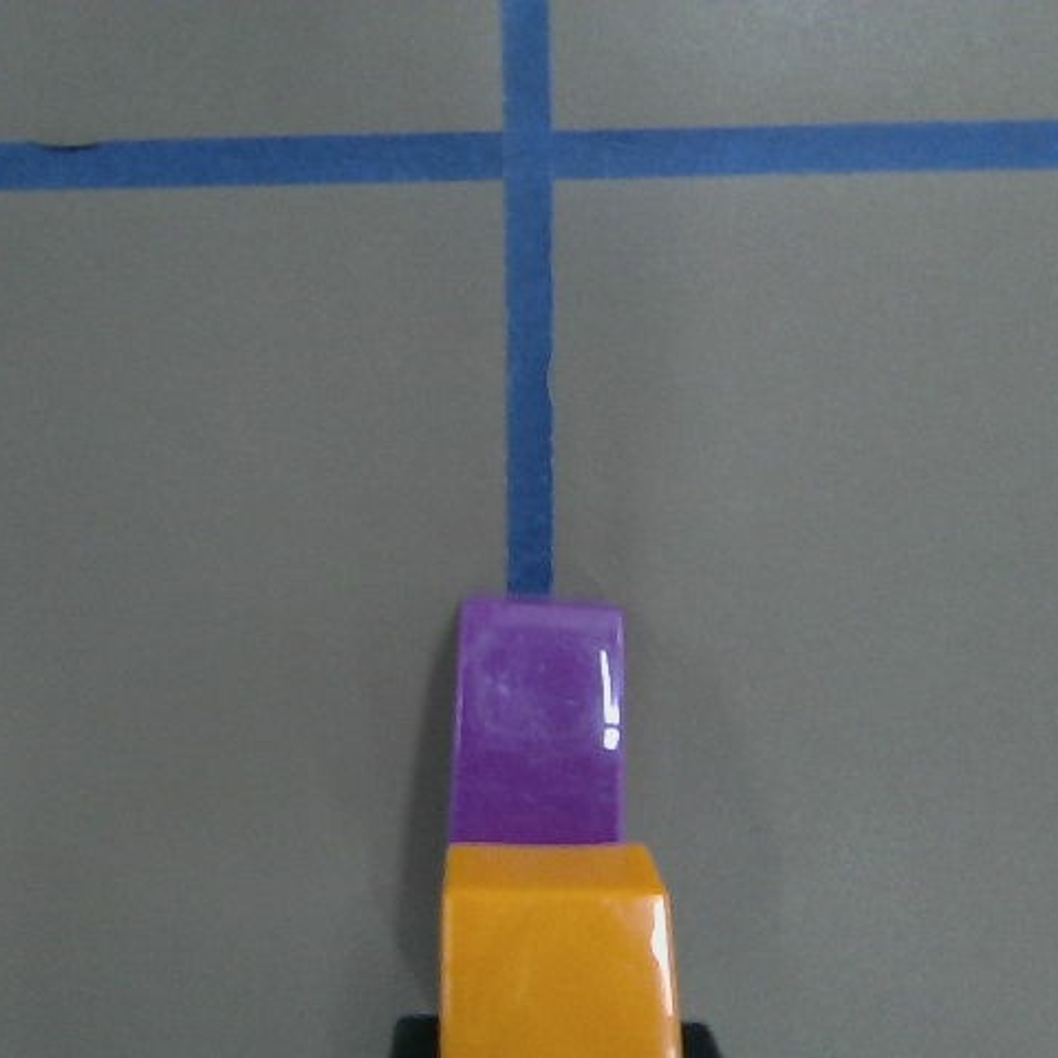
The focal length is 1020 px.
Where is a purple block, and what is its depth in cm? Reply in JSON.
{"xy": [538, 748], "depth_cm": 18.9}
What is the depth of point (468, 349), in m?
0.213
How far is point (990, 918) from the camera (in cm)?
21.4
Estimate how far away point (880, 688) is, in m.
0.213
